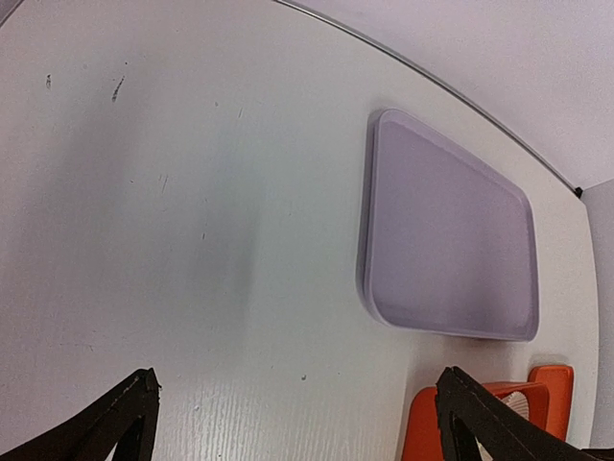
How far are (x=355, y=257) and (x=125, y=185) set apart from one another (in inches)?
7.25

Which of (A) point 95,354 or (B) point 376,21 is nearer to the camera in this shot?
(A) point 95,354

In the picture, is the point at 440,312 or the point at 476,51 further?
the point at 476,51

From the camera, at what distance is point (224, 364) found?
0.653ft

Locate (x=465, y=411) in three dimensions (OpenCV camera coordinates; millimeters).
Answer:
(47, 52, 73)

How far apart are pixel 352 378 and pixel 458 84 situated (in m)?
0.447

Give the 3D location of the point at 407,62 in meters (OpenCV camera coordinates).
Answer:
(0.154, -0.227, 0.403)

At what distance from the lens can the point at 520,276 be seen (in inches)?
14.46

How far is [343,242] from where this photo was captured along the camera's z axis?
262mm

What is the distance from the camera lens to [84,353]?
163mm

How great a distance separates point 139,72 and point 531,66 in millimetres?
513

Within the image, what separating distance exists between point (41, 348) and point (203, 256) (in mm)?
128

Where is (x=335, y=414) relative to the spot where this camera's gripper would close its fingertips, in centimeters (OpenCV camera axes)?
(2.9, 9.1, 12.7)

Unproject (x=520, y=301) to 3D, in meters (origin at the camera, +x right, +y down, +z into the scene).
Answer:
(0.295, 0.101, 0.356)

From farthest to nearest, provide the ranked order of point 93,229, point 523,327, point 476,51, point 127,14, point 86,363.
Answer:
point 476,51 > point 523,327 > point 127,14 > point 93,229 > point 86,363

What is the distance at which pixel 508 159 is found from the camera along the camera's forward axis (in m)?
0.433

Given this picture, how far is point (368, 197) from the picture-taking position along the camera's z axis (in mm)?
285

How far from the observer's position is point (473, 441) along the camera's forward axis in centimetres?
7.4

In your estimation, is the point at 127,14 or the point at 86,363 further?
the point at 127,14

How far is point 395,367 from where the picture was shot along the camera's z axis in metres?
0.252

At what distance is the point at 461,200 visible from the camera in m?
0.344

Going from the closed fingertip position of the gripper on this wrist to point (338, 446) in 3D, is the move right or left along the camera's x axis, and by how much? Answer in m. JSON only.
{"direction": "right", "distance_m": 0.032}

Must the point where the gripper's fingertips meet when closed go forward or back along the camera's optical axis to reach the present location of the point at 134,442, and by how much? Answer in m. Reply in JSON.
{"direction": "back", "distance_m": 0.017}

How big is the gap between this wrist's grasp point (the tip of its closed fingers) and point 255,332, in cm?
12.6

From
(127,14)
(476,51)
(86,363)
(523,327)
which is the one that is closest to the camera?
(86,363)

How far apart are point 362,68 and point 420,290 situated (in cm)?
24.5

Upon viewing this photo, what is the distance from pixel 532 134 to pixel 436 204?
395 mm
